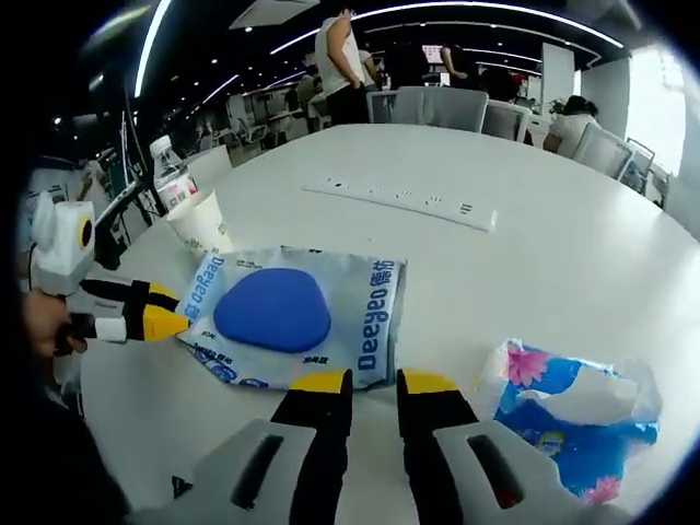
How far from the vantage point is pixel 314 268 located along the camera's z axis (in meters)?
0.204

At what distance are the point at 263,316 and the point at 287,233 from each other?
0.140 meters

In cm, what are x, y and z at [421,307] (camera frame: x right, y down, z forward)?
(4.3, 3.2, 17.9)

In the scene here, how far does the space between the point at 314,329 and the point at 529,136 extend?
1.313 metres

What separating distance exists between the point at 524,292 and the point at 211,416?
0.923ft

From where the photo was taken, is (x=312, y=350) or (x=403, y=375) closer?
(x=403, y=375)

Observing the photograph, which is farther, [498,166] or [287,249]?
[498,166]

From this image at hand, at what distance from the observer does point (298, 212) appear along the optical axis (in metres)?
0.318

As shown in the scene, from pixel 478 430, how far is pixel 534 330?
5.32 inches

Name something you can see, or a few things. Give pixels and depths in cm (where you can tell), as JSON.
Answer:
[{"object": "floral tissue pack", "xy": [574, 410]}, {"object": "power strip", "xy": [399, 200], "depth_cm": 30.9}]

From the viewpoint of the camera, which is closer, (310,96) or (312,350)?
(312,350)

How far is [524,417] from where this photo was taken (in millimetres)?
72

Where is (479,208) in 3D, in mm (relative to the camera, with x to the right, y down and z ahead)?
(151, -80, 280)

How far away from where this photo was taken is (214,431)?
0.110m

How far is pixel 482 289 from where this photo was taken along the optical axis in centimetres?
18.3

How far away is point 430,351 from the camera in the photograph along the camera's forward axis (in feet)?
0.494

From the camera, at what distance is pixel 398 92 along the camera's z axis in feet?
2.909

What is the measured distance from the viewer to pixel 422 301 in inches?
7.20
